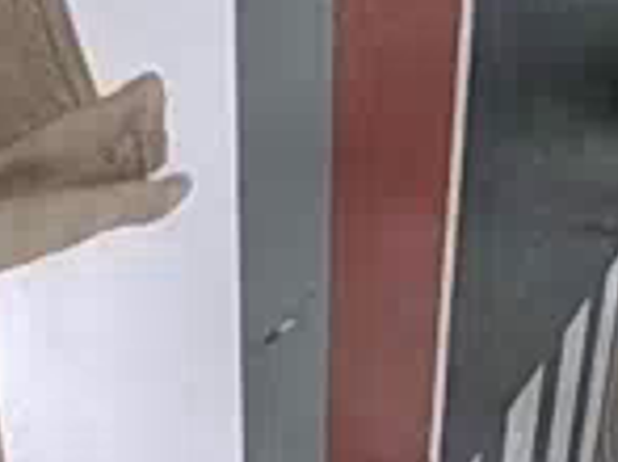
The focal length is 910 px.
Estimate the camera's range to the point at [430, 296]. Report lengths in m. Number only. 3.36
What is the direct line distance between the point at [157, 94] and the point at [414, 308], in m? Number only. 2.90
Find the depth of the point at [157, 94]. Report lengths in m. Number only. 0.40
depth of the point at [485, 426]
Report lengths in m. Number only. 4.18
am i right that the point at [23, 69] is further from camera than the point at [414, 308] No
Of the point at [443, 35] and the point at [203, 388], which is a longer way from the camera? point at [443, 35]
Please determine how far apart the point at [443, 35] and the point at [203, 388] are. Report lengths in m. Number only. 2.62
